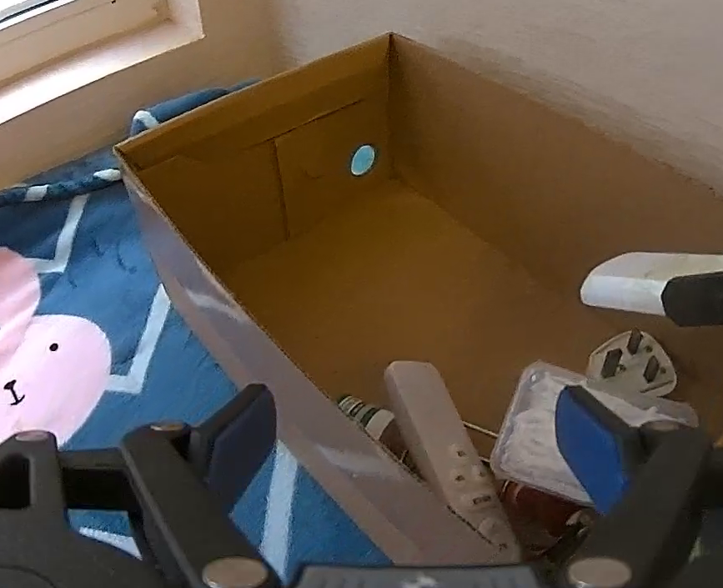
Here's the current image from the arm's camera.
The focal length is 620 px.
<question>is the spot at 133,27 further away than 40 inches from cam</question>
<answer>No.</answer>
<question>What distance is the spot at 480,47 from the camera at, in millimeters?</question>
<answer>Roughly 410 millimeters from the viewpoint.</answer>
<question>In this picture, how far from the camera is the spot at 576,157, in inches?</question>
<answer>13 inches.</answer>
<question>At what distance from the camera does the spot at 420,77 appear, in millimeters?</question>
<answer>The spot at 420,77 sits about 410 millimeters away.</answer>
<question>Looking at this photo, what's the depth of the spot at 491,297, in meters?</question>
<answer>That's 0.41 meters.</answer>
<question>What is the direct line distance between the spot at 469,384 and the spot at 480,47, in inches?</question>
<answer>Close to 9 inches.</answer>
